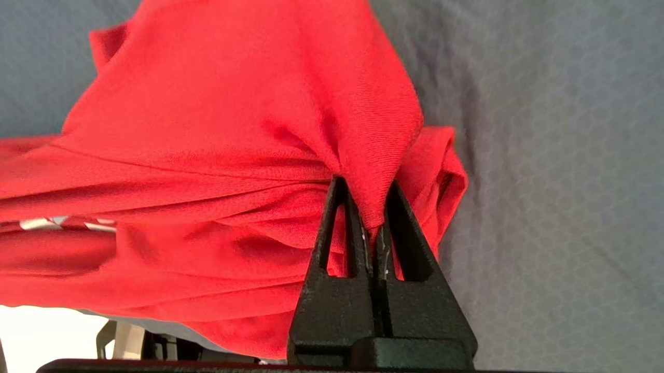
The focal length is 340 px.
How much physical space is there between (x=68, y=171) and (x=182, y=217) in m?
0.065

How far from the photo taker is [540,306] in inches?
6.59

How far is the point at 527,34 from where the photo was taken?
0.157 meters

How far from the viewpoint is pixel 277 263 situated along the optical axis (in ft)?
0.562

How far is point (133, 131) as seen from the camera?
0.166m

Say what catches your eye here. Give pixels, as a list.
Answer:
- red cloth (371,217)

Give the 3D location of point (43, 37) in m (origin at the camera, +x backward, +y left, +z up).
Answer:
(-0.206, 0.180, 0.094)

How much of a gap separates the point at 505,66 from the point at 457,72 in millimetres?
22

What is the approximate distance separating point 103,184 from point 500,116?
20.6cm

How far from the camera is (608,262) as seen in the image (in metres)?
0.158

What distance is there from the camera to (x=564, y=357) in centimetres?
16.8

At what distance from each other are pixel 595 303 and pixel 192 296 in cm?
20.9

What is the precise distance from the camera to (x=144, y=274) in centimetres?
18.8

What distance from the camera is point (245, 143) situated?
15.5cm

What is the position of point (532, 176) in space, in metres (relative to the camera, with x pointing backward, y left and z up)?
(-0.162, -0.097, 0.005)
